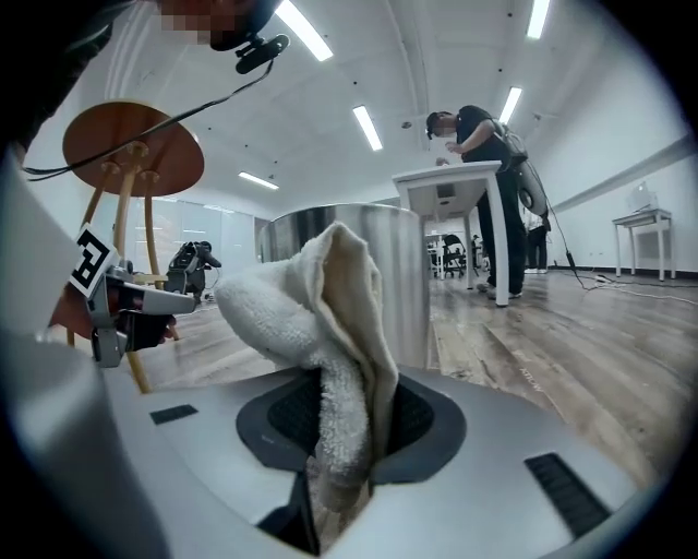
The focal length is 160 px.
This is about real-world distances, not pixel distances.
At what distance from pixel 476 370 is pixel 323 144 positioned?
4.69m

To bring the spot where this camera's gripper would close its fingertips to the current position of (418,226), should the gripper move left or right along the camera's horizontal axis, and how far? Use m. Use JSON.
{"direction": "right", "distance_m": 0.075}

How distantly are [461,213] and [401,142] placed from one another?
3500 millimetres

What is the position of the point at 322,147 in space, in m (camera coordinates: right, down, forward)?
(-0.731, -3.233, 3.402)

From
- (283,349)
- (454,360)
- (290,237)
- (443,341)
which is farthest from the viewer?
(443,341)

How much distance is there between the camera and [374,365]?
3.21 inches

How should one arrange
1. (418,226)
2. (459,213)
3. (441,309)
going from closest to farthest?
(418,226), (441,309), (459,213)

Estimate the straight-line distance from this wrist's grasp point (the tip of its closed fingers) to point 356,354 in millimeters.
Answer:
31

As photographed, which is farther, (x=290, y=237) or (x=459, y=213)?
(x=459, y=213)

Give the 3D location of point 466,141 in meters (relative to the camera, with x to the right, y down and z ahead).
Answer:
(0.779, -0.938, 0.788)

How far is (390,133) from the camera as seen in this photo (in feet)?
9.88

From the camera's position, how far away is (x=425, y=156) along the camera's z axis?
3.53 meters

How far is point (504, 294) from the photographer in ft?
2.14

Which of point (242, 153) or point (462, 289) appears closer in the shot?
point (462, 289)

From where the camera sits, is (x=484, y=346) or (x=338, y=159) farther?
(x=338, y=159)

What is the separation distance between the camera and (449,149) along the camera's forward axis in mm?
874

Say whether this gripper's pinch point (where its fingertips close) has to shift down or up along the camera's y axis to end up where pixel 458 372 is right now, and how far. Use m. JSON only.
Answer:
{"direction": "down", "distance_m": 0.149}

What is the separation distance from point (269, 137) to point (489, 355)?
469.7 centimetres

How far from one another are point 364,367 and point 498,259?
94.3 centimetres

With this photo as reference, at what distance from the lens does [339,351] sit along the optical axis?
81mm

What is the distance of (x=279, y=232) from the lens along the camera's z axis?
0.440 feet

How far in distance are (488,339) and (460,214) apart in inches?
49.79

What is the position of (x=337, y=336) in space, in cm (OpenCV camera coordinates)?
(-0.7, 2.9, 8.0)

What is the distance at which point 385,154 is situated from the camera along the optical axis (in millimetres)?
3741

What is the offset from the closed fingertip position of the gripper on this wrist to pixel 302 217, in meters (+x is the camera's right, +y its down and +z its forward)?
(-0.034, -0.103, 0.021)

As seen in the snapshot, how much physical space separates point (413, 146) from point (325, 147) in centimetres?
226.8

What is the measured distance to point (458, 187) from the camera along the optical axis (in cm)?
77.0
